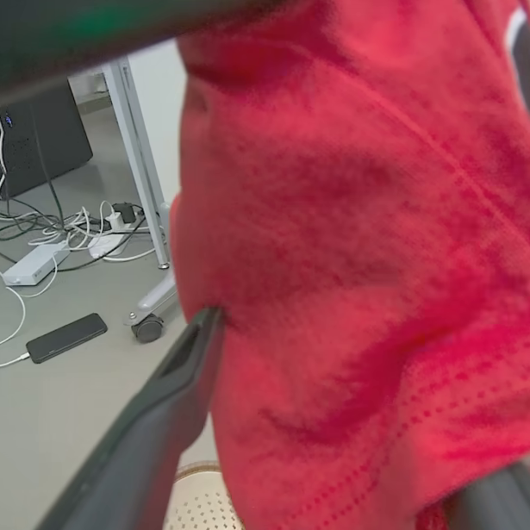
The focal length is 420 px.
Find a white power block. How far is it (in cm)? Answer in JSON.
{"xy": [25, 274], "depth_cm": 111.9}
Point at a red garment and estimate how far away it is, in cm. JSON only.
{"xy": [442, 300], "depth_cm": 7.6}
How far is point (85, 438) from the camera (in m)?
0.704
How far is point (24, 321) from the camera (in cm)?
98.2
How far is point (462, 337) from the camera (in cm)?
7.7
